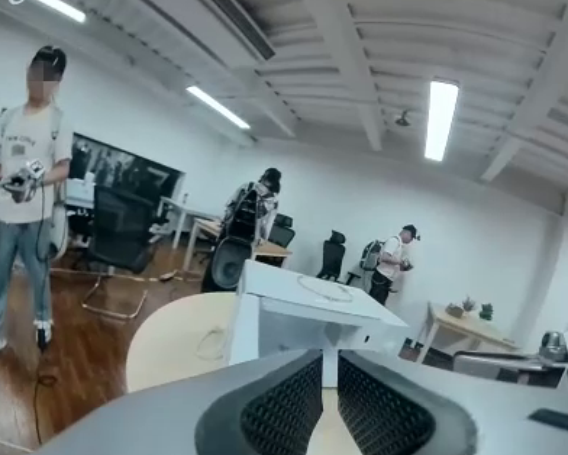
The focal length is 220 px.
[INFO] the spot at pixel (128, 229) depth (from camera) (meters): 1.6
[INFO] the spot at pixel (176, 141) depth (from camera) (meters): 3.9
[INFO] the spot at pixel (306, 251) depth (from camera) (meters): 3.5
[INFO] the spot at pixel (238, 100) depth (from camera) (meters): 3.5
